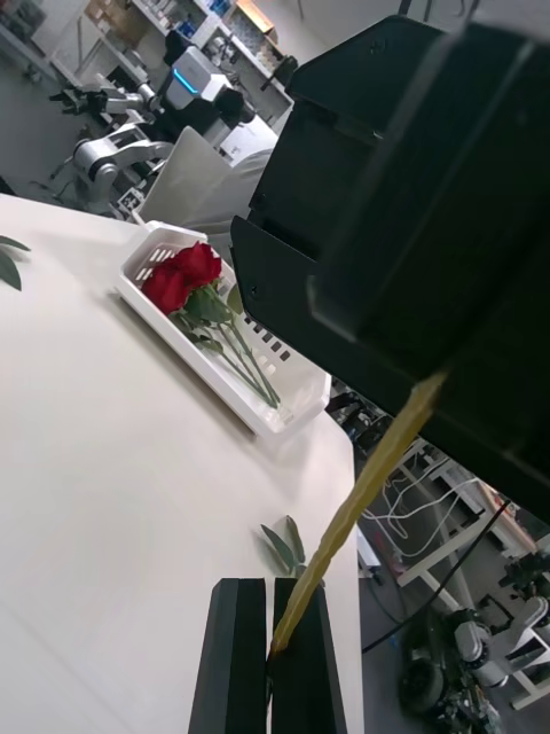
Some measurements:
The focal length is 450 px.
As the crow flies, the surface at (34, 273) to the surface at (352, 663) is 562 millimetres.
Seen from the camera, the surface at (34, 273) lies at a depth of 534 millimetres.
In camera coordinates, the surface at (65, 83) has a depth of 5277 millimetres.
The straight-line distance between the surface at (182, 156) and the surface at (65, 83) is 5298 millimetres.
